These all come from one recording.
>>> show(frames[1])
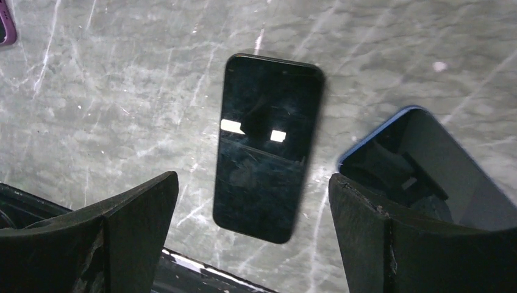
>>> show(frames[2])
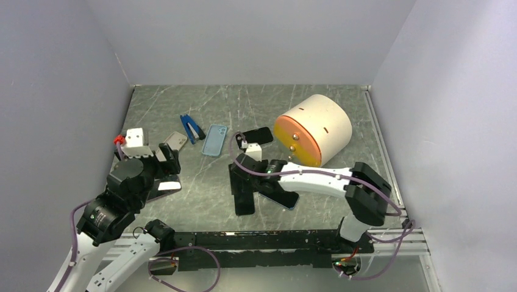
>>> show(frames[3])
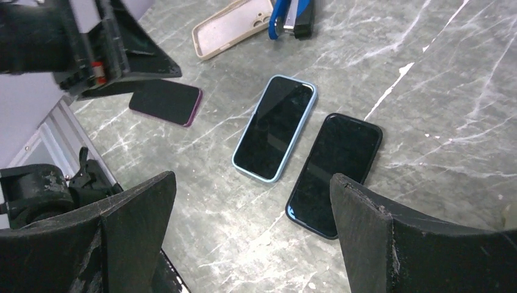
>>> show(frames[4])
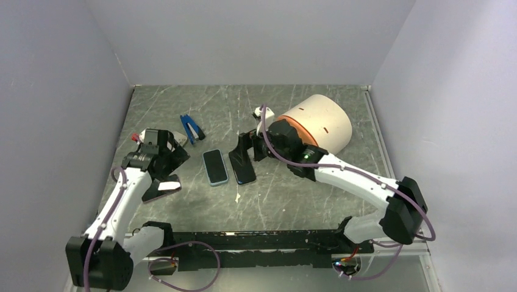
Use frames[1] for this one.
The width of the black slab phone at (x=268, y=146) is 2.8 inches.
